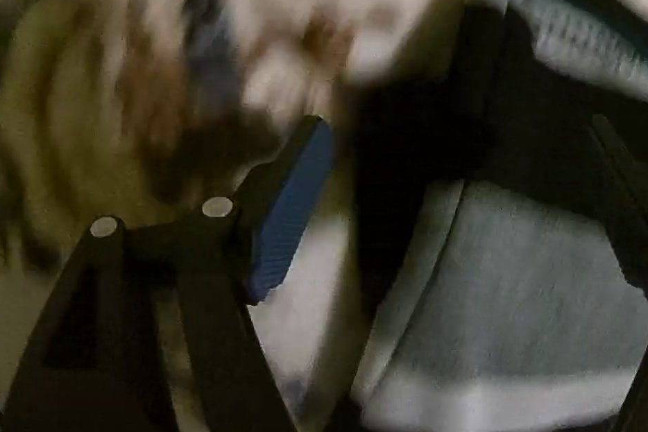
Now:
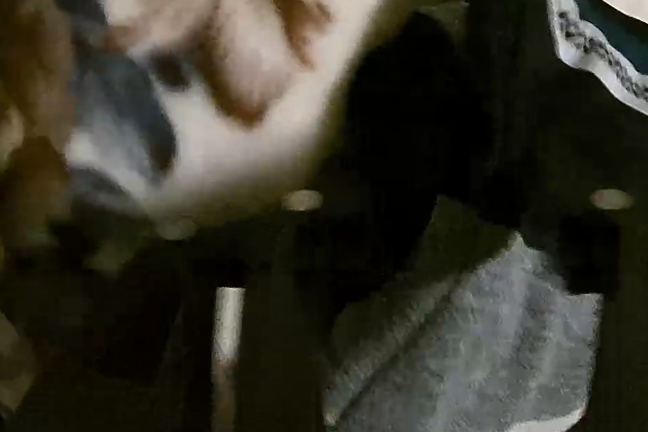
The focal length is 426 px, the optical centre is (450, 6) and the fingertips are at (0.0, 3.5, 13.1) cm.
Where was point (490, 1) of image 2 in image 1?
[478, 55]
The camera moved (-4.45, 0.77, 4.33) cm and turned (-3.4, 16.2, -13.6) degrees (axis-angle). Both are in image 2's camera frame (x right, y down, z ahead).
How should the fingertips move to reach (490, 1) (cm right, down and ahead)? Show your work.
Match in image 1: (478, 55)
Lens distortion: small
Corrected for the turn = (478, 55) rotated by (3.4, -16.2, 13.6) degrees = (348, 21)
Shift in x = 348 - 490 = -142 px
Pixels from centre = 348 - 450 = -102 px
Depth = (focal length × move right - pixels from centre × move ahead) / shift = (426 × (-4.45) - (-102) × 4.33) / (-142) = (-1895.7 - (-441.66)) / (-142) = -1454.04 / (-142) = 10.2 cm
Right of the camera = (x - centre x) × depth / focal length = (490 - 450) × 10.2 / 426 = 1.0 cm
Down from the camera = (y - centre y) × depth / focal length = (1 - 6) × 10.2 / 426 = -0.1 cm
Offset = (right, down, depth) - fingertips = (1.0, -0.1, 10.2) - (0.0, 3.5, 13.1) = (1.0, -3.6, -2.9) cm
Would closing now pinch that exact spot? no
